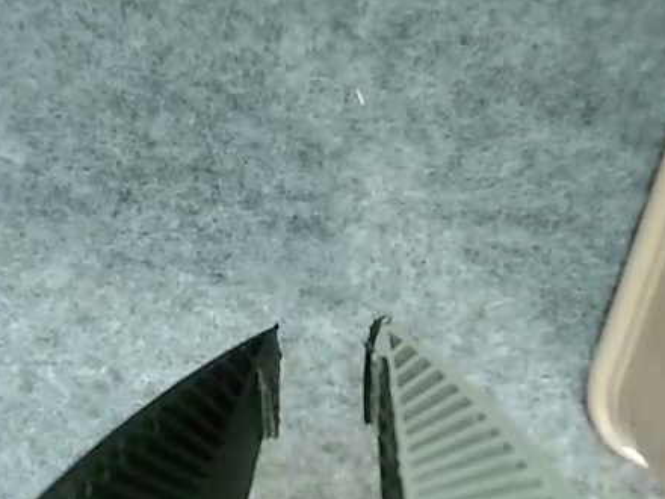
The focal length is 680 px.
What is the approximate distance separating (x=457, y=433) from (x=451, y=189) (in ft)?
0.155

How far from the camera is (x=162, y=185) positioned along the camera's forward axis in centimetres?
12.7

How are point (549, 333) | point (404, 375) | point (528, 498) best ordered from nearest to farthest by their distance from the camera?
point (528, 498) < point (404, 375) < point (549, 333)

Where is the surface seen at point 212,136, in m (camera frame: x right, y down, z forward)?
(-0.022, -0.021, 0.124)

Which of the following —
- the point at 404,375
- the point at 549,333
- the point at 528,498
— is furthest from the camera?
the point at 549,333

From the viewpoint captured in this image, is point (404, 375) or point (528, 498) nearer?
point (528, 498)

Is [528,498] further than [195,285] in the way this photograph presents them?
No

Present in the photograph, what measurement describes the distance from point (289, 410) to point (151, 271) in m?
0.040

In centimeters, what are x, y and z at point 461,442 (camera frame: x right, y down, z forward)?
(1.8, 2.7, 9.9)

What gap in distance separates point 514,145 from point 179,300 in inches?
2.75

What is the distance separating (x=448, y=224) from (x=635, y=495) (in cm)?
7.1

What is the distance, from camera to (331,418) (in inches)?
5.53

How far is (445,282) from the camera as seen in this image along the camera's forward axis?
0.437 feet

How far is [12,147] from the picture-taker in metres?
0.124

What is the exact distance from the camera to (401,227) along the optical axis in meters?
0.130

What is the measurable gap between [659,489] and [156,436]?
4.26 inches

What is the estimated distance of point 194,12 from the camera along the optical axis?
119 millimetres

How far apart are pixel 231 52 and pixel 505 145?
52 millimetres

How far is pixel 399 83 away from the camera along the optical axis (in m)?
0.123

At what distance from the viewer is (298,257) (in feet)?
0.430

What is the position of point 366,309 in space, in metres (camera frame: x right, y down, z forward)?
(0.007, 0.012, 0.134)

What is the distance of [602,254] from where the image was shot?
0.133 m
